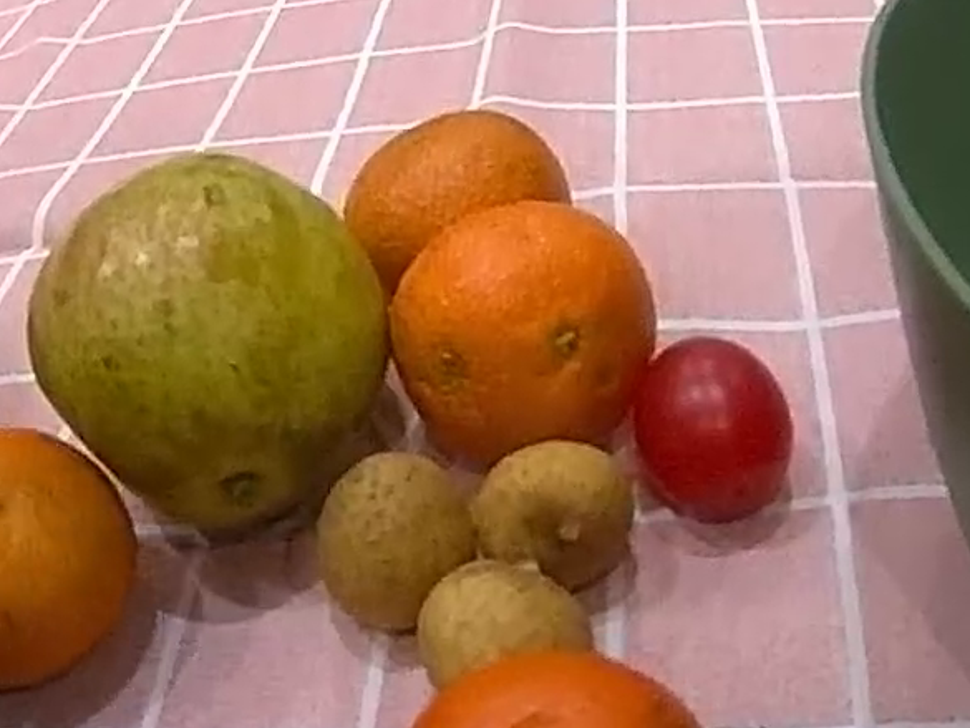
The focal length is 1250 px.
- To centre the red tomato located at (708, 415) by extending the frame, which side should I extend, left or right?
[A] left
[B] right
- B
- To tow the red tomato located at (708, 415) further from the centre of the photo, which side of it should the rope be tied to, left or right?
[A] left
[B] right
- B
